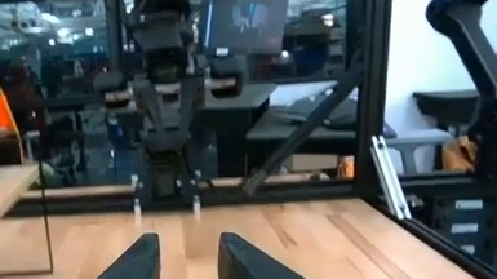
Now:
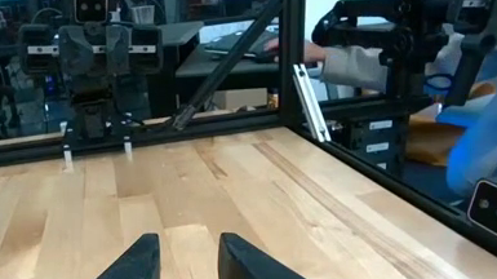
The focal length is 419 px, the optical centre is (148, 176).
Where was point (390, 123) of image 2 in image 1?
[480, 203]
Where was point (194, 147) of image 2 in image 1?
[263, 213]
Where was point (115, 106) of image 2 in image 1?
[187, 166]
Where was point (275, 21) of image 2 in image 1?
[355, 91]
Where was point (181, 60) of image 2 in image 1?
[252, 122]
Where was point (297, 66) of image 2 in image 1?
[376, 138]
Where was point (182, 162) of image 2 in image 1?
[251, 227]
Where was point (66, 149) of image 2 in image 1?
[136, 203]
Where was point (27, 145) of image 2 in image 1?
[100, 196]
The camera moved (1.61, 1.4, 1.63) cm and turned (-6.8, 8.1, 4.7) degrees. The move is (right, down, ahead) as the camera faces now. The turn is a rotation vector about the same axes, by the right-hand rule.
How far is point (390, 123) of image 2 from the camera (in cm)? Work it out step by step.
Same point in image 1: (480, 203)
Lens distortion: too large to triangulate
Depth ~ 79.4 cm
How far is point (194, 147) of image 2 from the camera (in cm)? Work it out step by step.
Same point in image 1: (263, 213)
Lens distortion: small
Without the rotation = (263, 213) rotated by (6.8, -8.1, -4.7) degrees = (202, 156)
Parallax in y = 156 - 147 = 9 px, too small to triangulate
Depth ~ 72.7 cm
